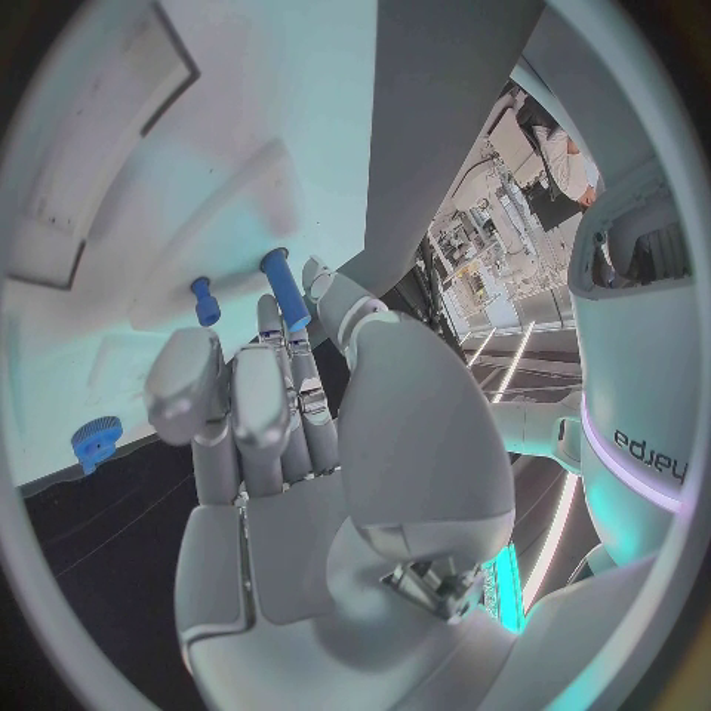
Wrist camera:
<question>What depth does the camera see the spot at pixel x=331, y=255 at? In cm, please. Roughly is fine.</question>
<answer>I'd say 19 centimeters.</answer>
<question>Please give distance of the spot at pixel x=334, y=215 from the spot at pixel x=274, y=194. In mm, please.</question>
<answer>I get 61 millimeters.</answer>
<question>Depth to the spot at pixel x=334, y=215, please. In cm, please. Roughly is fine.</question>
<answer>14 centimeters, roughly.</answer>
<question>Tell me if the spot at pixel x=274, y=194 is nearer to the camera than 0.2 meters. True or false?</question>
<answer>True</answer>
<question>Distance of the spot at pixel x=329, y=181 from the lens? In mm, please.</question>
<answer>Looks like 107 millimeters.</answer>
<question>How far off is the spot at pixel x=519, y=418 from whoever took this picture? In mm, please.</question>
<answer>It's roughly 324 millimeters from the lens.</answer>
